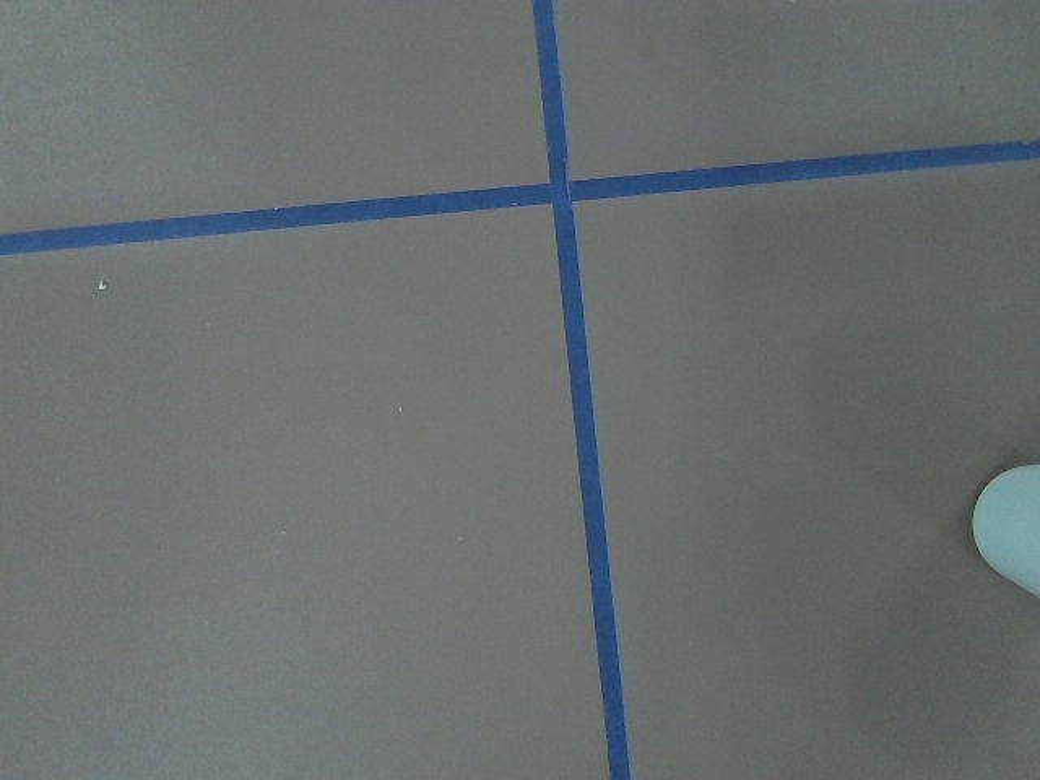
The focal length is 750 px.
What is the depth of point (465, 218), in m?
0.375
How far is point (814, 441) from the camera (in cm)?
38.0
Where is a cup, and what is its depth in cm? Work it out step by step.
Location: (1011, 528)
Endpoints: (1005, 472), (1005, 579)
Size in pixels = 579 - 472 = 107 px
Real size ≈ 5.2 cm
Depth = focal length · real size / size in pixels = 750 · 5.2 / 107 = 36.4 cm
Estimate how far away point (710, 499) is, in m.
0.378
